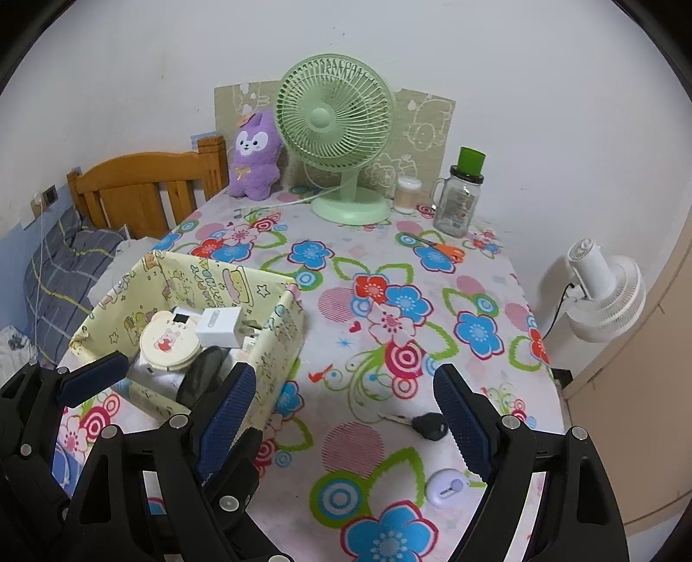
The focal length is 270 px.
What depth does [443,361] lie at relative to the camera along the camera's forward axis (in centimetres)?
29.9

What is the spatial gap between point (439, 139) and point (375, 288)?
0.41 meters

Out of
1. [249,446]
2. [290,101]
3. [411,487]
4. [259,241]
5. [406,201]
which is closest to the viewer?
[249,446]

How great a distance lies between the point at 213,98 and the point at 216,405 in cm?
76.0

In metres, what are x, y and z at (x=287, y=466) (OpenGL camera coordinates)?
(-0.051, -0.154, -0.202)

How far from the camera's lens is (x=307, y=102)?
333mm

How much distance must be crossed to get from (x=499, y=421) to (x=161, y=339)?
295 millimetres

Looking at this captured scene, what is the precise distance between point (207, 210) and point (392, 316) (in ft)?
1.58

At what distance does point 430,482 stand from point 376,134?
457 millimetres

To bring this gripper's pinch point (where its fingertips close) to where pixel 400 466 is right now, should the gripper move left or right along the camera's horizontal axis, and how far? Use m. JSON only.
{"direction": "right", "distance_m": 0.052}

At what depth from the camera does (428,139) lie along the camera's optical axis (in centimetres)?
51.9

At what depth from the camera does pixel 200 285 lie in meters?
0.27

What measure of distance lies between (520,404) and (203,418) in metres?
0.33

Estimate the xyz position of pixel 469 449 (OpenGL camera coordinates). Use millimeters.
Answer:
(42, -51, -71)

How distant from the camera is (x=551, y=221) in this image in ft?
1.85

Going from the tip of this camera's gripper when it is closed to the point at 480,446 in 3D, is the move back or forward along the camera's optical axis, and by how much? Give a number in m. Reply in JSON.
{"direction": "back", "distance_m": 0.065}

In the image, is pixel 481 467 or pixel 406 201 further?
pixel 406 201

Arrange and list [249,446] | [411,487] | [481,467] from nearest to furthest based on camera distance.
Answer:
[481,467] → [249,446] → [411,487]

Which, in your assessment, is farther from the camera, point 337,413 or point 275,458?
point 337,413

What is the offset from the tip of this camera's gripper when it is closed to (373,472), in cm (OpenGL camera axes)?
(2.6, -12.5, -7.6)

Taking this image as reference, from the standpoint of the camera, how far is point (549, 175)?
1.584 feet

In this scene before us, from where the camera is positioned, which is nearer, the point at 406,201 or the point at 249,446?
the point at 249,446

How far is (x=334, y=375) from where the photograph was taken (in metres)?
0.28

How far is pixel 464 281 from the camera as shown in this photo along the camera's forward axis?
414mm

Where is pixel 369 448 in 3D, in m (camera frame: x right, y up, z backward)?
(0.024, -0.143, -0.223)

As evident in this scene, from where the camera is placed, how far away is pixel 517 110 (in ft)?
1.33

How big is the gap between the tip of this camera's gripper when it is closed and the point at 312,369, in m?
0.16
